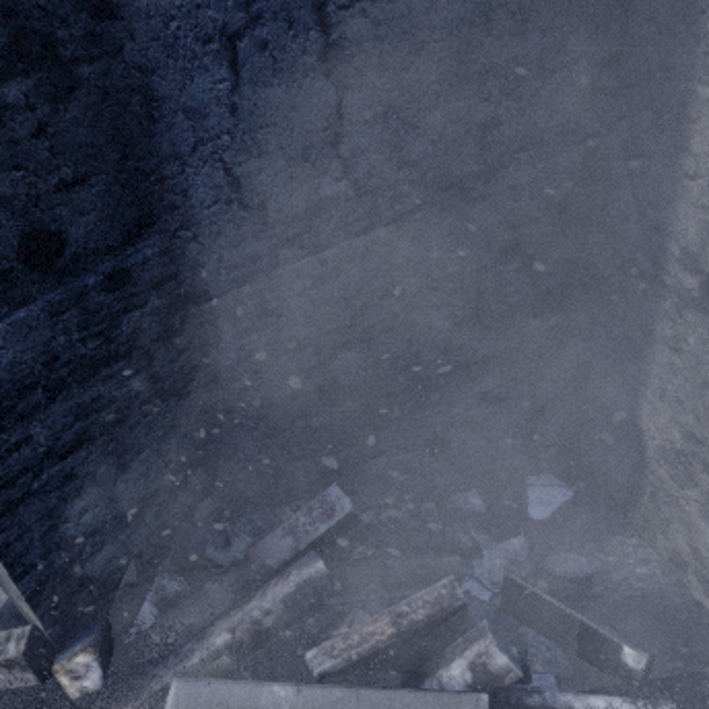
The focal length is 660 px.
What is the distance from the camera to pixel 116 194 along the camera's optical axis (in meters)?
3.05

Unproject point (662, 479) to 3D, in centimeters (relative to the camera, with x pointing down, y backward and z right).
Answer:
(75, -389, 178)

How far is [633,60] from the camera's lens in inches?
136

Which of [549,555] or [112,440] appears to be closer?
[112,440]

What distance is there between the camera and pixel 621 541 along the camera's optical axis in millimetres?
4226

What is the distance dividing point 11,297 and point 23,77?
85 centimetres

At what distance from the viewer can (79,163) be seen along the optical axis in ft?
9.39

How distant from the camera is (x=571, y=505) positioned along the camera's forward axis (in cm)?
453

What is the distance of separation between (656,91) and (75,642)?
12.9 ft

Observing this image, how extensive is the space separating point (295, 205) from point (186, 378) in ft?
3.54

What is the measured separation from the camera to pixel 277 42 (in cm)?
305

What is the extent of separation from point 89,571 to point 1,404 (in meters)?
1.08

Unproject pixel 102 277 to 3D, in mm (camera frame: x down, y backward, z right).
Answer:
(-337, -3006, -1160)

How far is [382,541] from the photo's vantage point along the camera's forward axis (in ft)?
13.6

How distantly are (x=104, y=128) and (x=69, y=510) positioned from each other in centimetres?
177

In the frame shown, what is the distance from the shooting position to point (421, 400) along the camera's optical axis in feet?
13.7

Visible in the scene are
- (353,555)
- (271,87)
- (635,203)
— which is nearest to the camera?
(271,87)

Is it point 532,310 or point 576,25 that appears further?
point 532,310

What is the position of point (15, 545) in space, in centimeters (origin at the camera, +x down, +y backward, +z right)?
(89, -289, -157)

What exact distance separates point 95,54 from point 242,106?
25.1 inches

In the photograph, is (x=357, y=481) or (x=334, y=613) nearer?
(x=334, y=613)

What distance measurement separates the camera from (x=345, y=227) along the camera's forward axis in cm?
352

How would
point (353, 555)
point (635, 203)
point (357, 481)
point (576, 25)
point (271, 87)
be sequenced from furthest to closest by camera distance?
point (357, 481) > point (353, 555) > point (635, 203) > point (576, 25) > point (271, 87)
